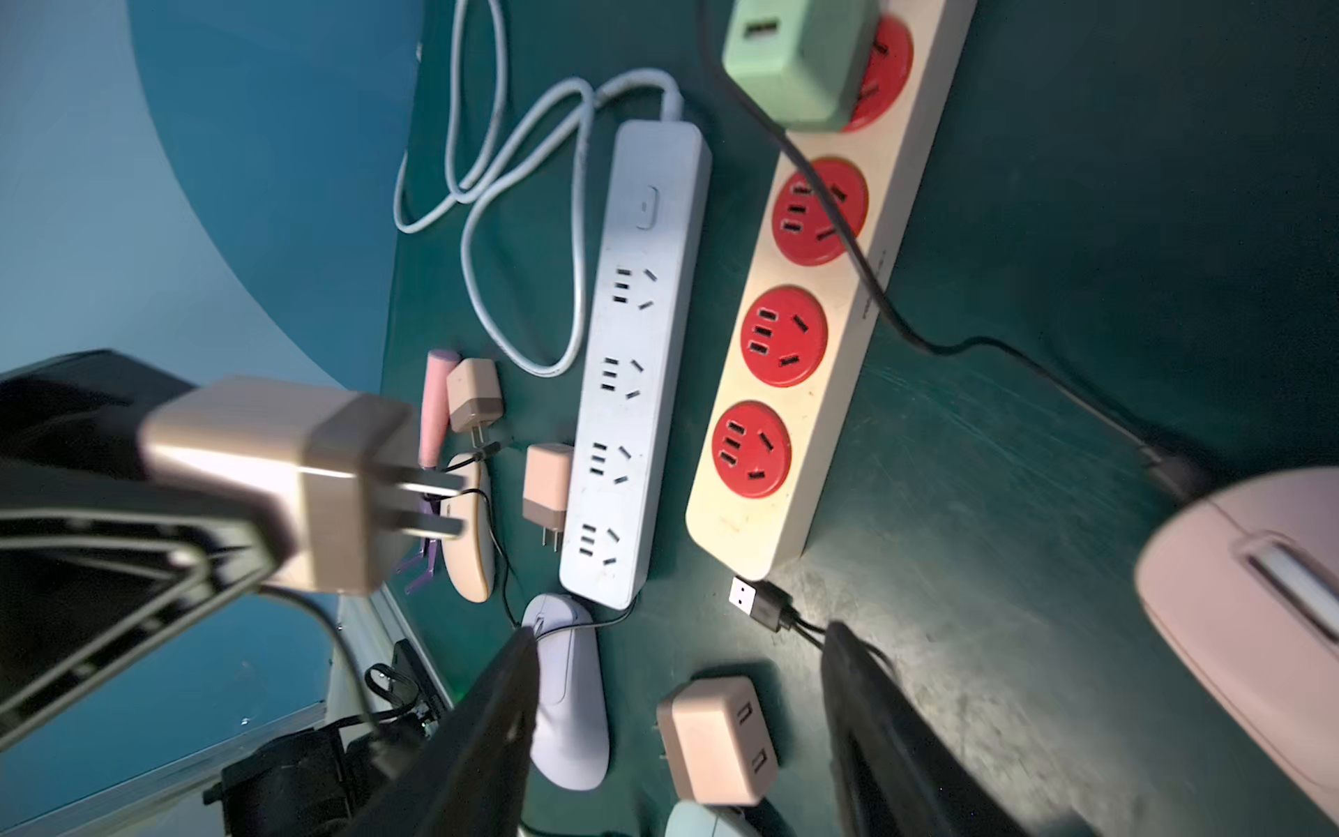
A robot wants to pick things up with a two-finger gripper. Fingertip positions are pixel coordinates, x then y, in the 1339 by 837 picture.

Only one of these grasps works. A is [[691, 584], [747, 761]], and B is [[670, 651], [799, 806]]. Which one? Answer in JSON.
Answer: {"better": "B", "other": "finger_hits_object"}

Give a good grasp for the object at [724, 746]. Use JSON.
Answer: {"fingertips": [[695, 640], [759, 824]]}

